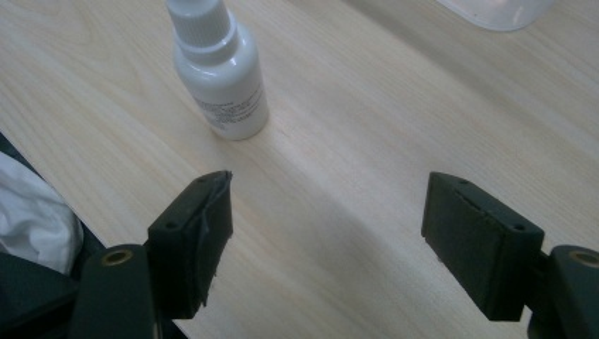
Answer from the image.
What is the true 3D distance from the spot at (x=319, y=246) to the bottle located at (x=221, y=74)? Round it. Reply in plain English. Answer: Roughly 8 cm in a straight line.
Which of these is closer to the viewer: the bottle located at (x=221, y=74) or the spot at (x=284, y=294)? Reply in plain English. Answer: Going with the bottle located at (x=221, y=74).
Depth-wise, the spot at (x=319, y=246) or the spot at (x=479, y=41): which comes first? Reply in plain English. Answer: The spot at (x=319, y=246) is in front.
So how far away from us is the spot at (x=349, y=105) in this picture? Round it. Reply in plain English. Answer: I'd say 16 cm.
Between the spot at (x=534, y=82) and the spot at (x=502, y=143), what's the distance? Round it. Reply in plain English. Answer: Estimated: 4 cm.
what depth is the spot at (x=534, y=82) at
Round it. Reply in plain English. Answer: Around 16 cm.
